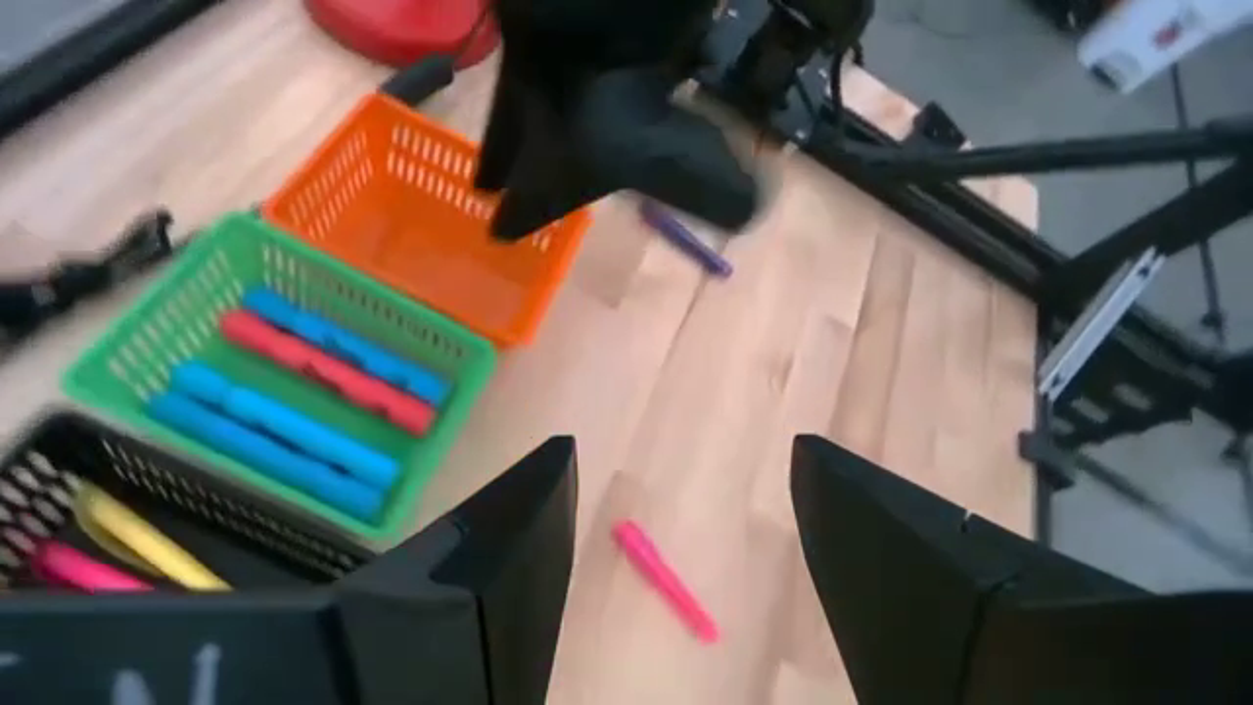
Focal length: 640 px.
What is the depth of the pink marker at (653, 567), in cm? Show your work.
Physical size ≈ 8.8 cm
Edge pixels: (618, 522), (711, 641)
Size in pixels = √((711 − 618)² + (641 − 522)²) = 151 px
Depth = focal length × physical size / size in pixels = 640 × 8.8 / 151 = 37.3 cm
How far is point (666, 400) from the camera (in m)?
0.43
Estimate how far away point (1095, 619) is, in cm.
4.6
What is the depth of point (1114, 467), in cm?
188.4
